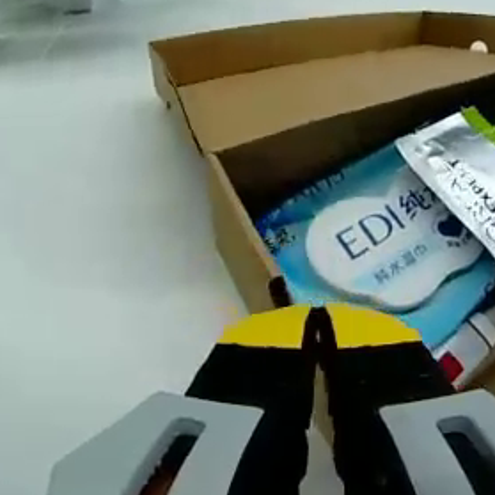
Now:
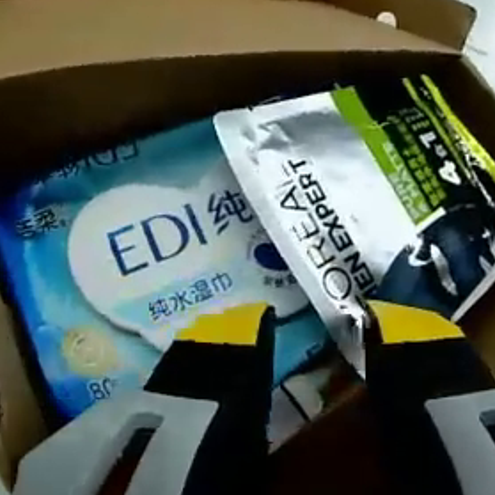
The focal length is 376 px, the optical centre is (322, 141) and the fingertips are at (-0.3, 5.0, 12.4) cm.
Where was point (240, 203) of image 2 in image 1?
[420, 197]
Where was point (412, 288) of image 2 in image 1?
out of view
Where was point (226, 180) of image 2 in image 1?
[409, 183]
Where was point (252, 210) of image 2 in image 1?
[434, 198]
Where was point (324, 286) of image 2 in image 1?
[489, 236]
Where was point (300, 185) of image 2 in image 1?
[459, 175]
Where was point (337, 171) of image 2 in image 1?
[480, 164]
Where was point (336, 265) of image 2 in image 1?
[492, 222]
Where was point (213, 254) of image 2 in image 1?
[411, 233]
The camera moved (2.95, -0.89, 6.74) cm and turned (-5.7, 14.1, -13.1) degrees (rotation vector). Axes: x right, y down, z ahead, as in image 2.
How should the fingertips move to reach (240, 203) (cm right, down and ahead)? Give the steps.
In image 1: (420, 197)
Lens distortion: too large to triangulate
Estimated depth ~ 14.3 cm
Right of the camera = (x - centre x) * depth / focal length = (240 - 322) * 14.3 / 376 = -3.1 cm
Down from the camera = (y - centre y) * depth / focal length = (203 - 141) * 14.3 / 376 = 2.4 cm
From the fingertips = (right, down, depth) - fingertips = (-3.1, 2.4, 14.3) - (-0.3, 5.0, 12.4) = (-2.8, -2.6, 1.9) cm
Is that point where the fingertips would close? no
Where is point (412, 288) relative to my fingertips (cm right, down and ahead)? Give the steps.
In image 1: out of view, so can't triangulate
Estimated depth ~ 14.1 cm
Right of the camera ~ 3.6 cm
Down from the camera ~ 5.9 cm
From the fingertips = (right, down, depth) - fingertips = (3.6, 5.9, 14.1) - (-0.3, 5.0, 12.4) = (3.9, 0.9, 1.7) cm
Is that point where the fingertips would close? no
